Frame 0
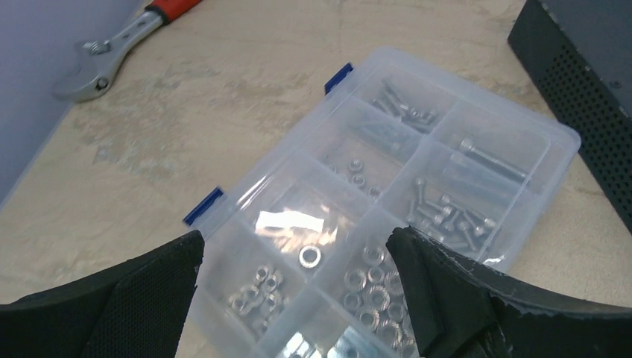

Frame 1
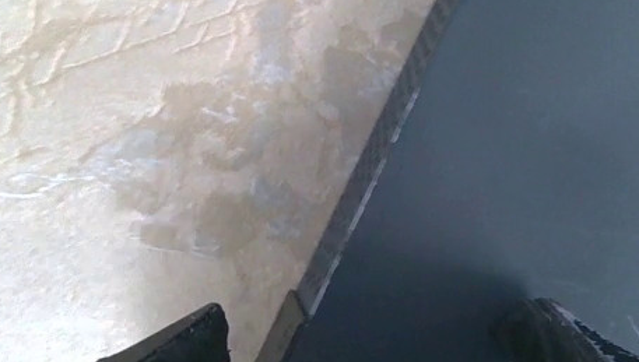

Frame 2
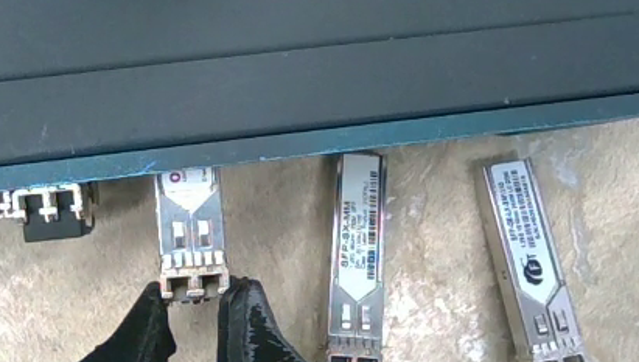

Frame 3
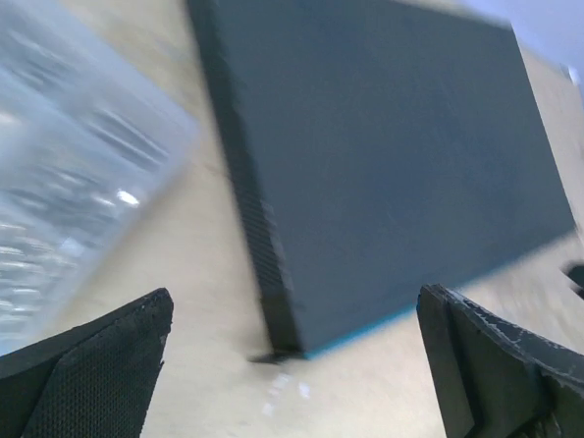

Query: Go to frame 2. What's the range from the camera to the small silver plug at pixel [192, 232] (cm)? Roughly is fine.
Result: About 13 centimeters.
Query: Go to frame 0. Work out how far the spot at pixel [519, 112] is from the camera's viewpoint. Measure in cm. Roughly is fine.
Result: Maybe 18 centimeters.
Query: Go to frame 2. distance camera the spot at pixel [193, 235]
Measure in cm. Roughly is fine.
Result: I'd estimate 13 centimeters.
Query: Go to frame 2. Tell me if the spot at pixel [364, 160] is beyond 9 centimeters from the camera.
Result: yep
